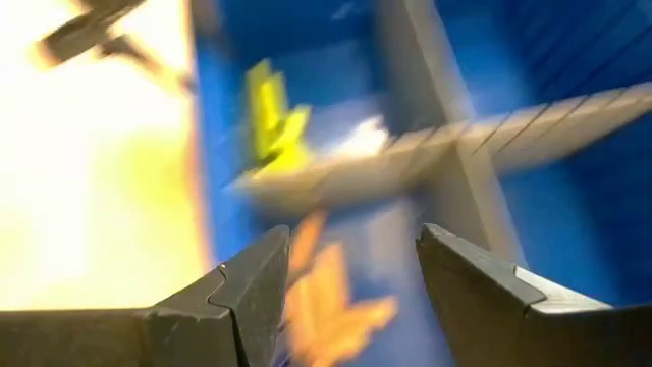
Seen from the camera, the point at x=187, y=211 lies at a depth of 41.1 cm.
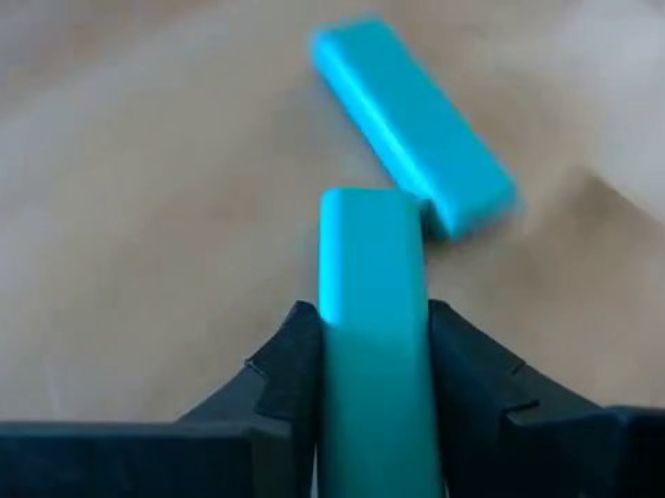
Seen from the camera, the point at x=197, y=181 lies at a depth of 11.1 cm.
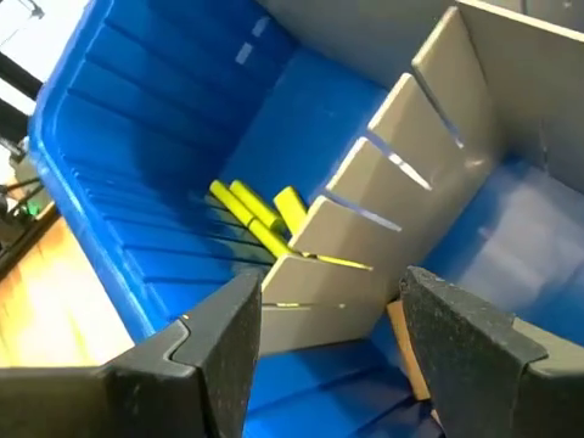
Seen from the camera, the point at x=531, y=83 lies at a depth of 17.4 cm.
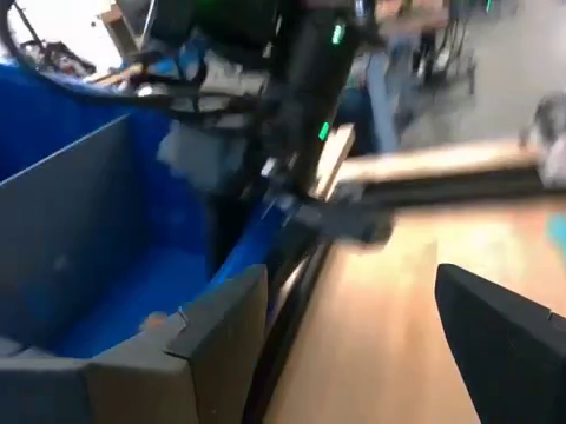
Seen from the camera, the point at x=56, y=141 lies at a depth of 48.5 cm.
